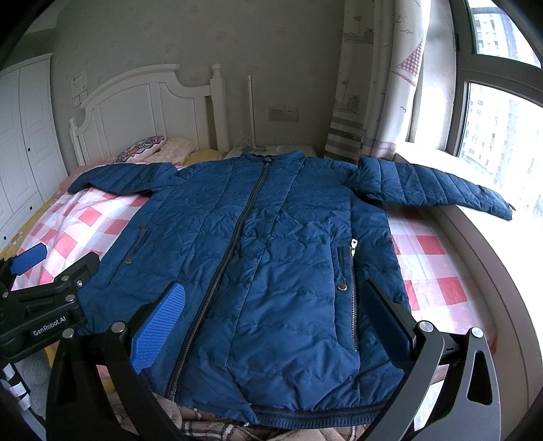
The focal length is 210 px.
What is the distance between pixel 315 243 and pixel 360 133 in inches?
32.18

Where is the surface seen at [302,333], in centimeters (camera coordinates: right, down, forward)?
(2.6, 9.8, 17.0)

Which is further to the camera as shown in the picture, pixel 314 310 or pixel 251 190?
pixel 251 190

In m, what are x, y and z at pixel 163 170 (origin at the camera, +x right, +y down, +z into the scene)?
(-0.264, -0.132, 0.444)

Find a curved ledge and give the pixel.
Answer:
(475, 258)

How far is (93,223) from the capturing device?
318mm

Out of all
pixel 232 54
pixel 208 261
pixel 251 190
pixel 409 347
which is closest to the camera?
pixel 409 347

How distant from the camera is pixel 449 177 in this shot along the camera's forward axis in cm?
35.3

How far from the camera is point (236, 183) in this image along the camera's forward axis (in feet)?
1.41

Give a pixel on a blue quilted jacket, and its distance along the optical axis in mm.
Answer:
[272, 244], 264 mm

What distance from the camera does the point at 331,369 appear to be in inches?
5.65

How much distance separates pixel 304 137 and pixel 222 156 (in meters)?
0.52

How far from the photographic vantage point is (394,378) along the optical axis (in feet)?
0.42

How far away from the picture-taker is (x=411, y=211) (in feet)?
1.29

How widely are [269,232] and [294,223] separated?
0.04 m

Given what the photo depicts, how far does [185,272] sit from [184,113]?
4.006ft

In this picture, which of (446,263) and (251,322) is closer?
(251,322)

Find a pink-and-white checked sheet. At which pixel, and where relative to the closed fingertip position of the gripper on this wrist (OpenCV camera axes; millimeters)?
(431,271), offset (251, 38, 129)

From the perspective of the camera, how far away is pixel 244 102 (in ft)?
3.55

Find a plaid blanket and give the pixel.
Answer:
(217, 431)

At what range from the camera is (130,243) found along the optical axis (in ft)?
0.88
